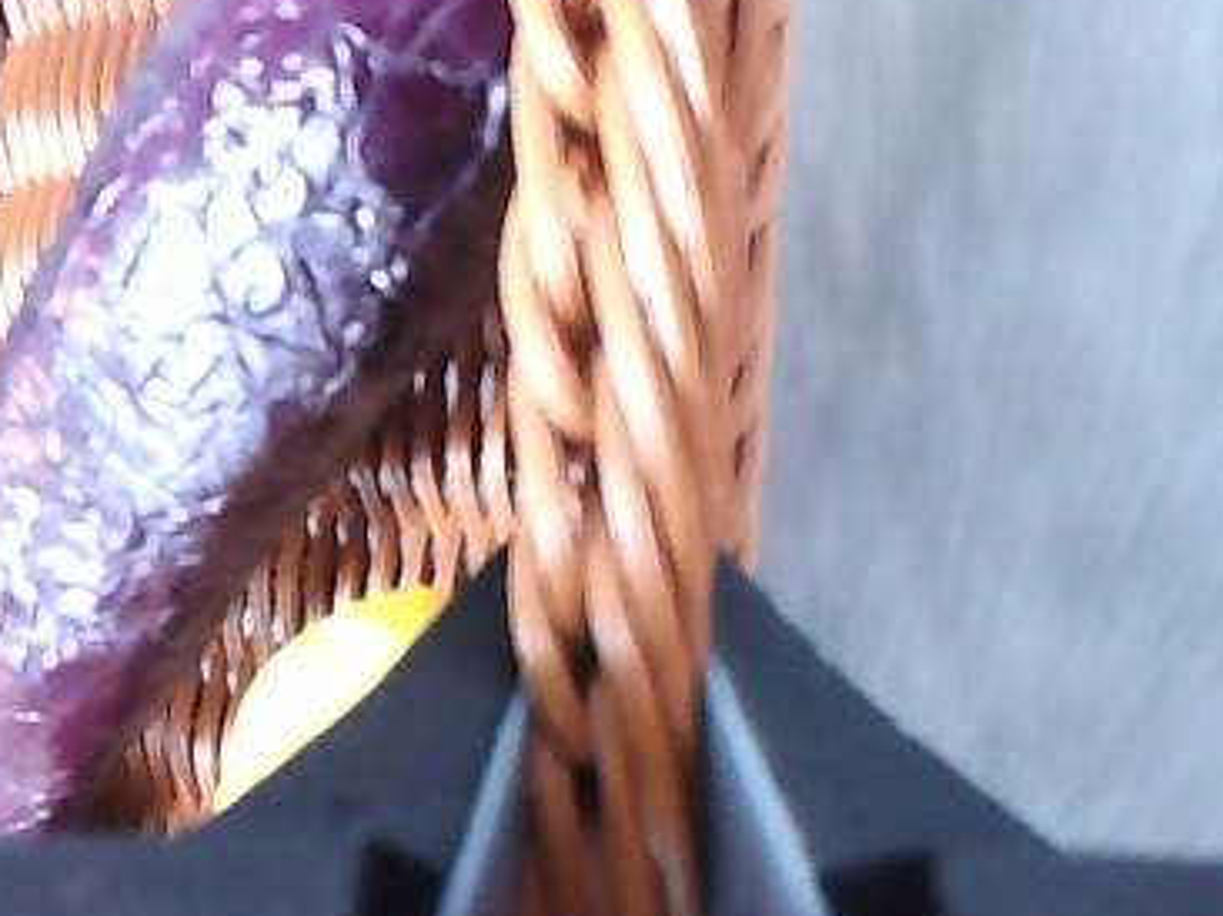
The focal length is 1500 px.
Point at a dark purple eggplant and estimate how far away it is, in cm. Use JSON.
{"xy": [205, 376], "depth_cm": 16.2}
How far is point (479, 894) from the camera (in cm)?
8.1
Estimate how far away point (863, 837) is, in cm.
8.0
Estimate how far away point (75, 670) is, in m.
0.183
